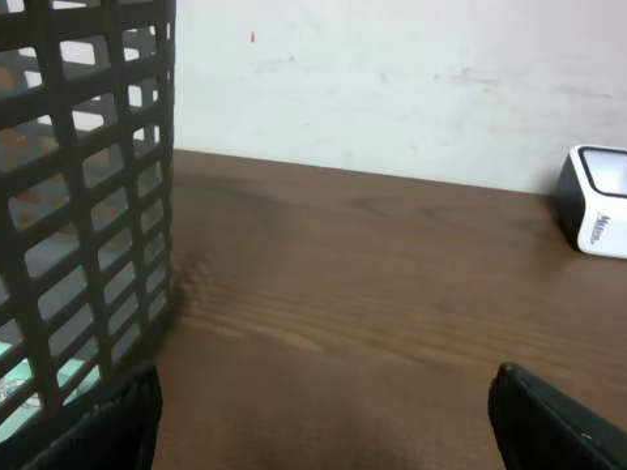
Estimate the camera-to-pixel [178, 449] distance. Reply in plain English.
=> Roughly 25.1 cm.
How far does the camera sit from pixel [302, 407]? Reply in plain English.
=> Its depth is about 27.9 cm.
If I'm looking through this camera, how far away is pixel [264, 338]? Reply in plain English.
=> 32.9 cm.
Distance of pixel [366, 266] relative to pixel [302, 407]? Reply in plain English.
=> Around 17.1 cm, point to point.
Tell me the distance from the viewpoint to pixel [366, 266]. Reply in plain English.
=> Somewhere near 41.7 cm.
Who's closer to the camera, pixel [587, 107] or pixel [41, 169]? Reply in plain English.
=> I'd say pixel [41, 169].
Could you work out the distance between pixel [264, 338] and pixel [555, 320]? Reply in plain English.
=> Best guess: 25.2 cm.
